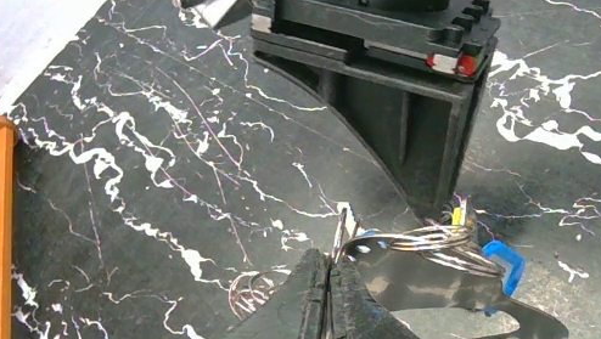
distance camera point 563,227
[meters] 0.274 m
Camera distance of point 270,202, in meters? 0.371 m
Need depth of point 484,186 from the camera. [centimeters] 30.6 cm
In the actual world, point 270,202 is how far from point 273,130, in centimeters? 6.2 cm
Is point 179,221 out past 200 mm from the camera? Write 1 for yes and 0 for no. 1
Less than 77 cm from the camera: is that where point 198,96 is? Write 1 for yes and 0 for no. 1
